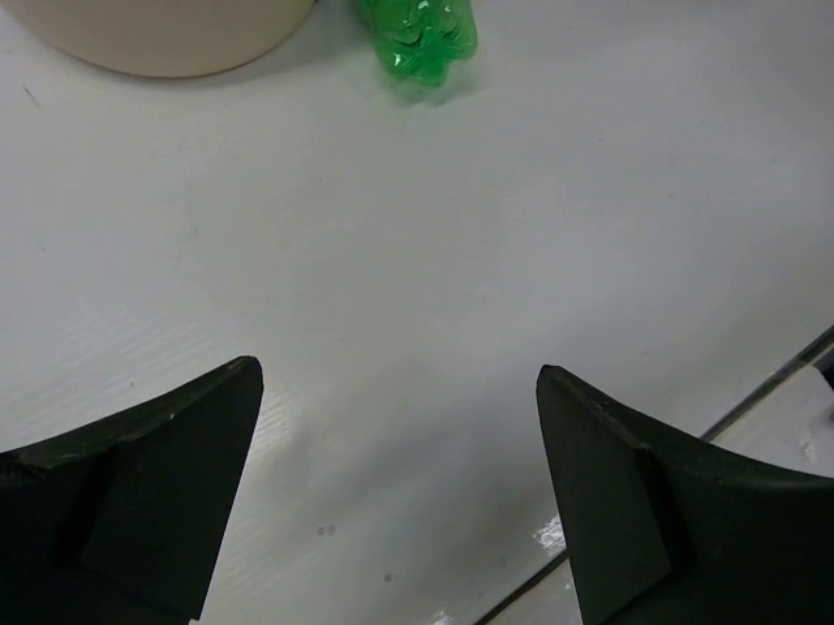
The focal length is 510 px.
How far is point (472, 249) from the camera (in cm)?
31.6
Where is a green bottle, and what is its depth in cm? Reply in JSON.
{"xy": [421, 35], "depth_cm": 28.7}
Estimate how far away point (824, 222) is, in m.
0.373
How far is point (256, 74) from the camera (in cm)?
31.9
